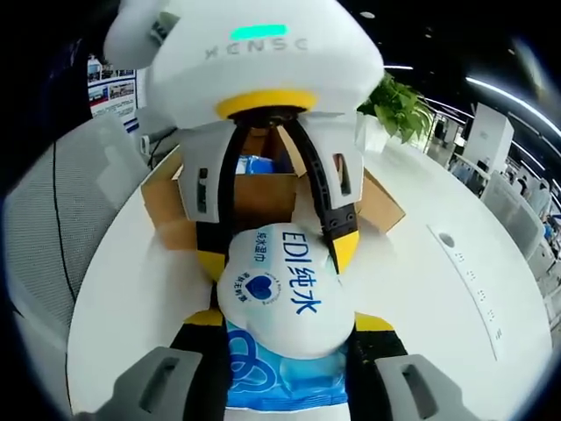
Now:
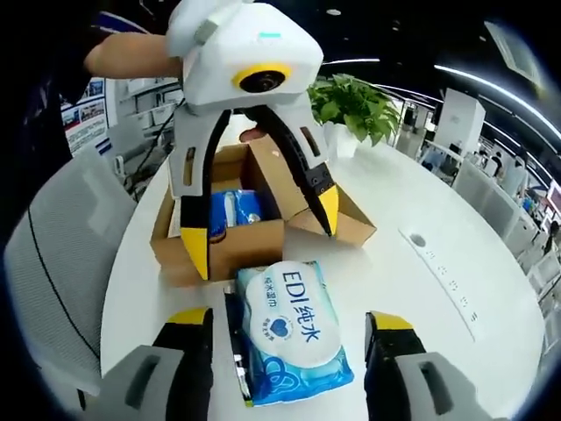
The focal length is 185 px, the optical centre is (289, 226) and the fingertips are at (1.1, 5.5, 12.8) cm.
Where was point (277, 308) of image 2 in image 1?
[264, 264]
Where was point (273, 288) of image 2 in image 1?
[266, 244]
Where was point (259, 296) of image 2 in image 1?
[244, 247]
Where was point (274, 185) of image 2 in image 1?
[293, 152]
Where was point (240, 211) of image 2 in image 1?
[250, 170]
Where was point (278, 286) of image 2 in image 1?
[273, 242]
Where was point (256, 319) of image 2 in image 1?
[230, 272]
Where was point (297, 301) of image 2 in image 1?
[295, 260]
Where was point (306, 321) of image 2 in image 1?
[302, 286]
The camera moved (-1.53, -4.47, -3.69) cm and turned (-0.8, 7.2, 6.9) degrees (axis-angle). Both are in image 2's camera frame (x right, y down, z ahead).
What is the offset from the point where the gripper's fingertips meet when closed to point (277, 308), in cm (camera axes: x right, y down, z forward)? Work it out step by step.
Same point in image 1: (264, 264)
Lens distortion: too large to triangulate
Estimated depth ≈ 14.5 cm
Right of the camera ≈ -1.0 cm
Down from the camera ≈ 6.9 cm
From the fingertips = (right, down, depth) - fingertips = (-1.0, 6.9, 14.5) - (1.1, 5.5, 12.8) = (-2.1, 1.4, 1.7) cm
Between the fingers? no
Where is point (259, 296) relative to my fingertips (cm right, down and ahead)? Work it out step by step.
Same point in image 1: (244, 247)
Lens distortion: too large to triangulate
Estimated depth ≈ 15.3 cm
Right of the camera ≈ -2.6 cm
Down from the camera ≈ 6.1 cm
From the fingertips = (right, down, depth) - fingertips = (-2.6, 6.1, 15.3) - (1.1, 5.5, 12.8) = (-3.7, 0.6, 2.5) cm
Between the fingers? no
